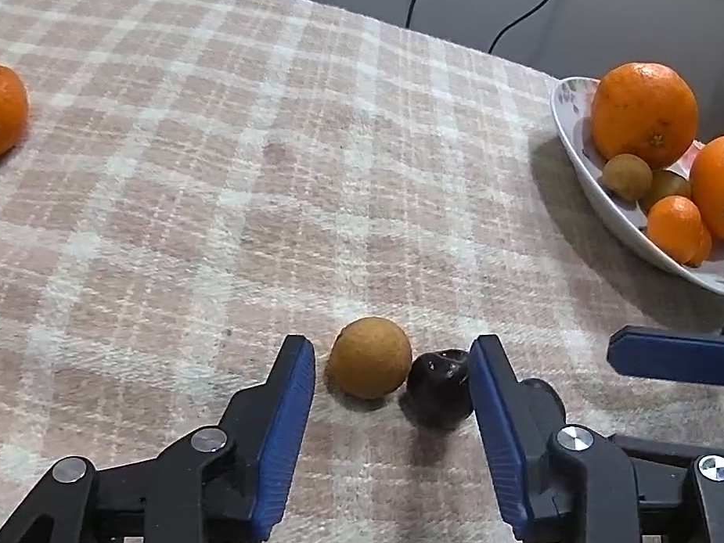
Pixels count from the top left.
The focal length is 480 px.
Which direction, right or left, in the image should the wrinkled dark fruit at 439,397 be carried to place it onto the tan fruit at 665,182? right
If a flashlight at the tan fruit at 665,182 were aimed straight at the brown round fruit at 369,359, which way across the photo would its beam point, left or right? left
Does reaching the tan fruit at 665,182 with the camera take a longer move than reaching the wrinkled dark fruit at 439,397? yes
If the wrinkled dark fruit at 439,397 gets picked up only if it is not closer to the camera than the tan fruit at 665,182, does the wrinkled dark fruit at 439,397 get picked up? no
Using top-left origin pixel coordinates, which of the tan fruit at 665,182 or the brown round fruit at 369,359 has the maximum vertical coordinate? the brown round fruit
